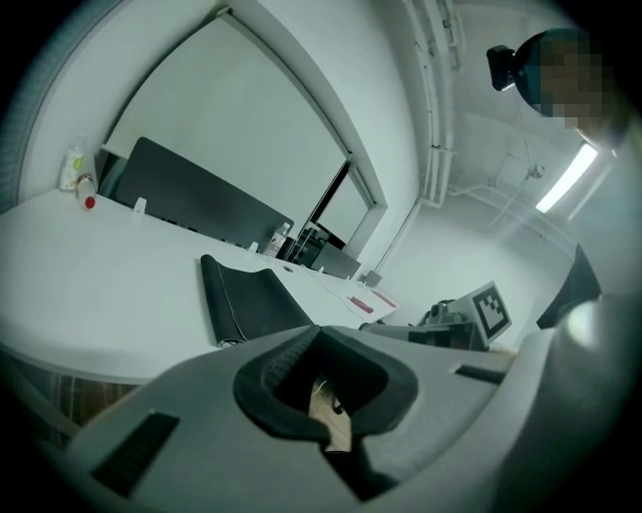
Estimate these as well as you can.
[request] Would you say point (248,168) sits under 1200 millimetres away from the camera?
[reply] yes
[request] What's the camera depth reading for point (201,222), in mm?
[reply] 524
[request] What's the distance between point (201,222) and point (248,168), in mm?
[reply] 383
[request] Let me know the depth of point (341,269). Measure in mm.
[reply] 1509
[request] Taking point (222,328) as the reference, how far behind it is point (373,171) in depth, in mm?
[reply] 1028
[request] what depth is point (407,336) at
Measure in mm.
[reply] 140
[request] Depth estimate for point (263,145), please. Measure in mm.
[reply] 680
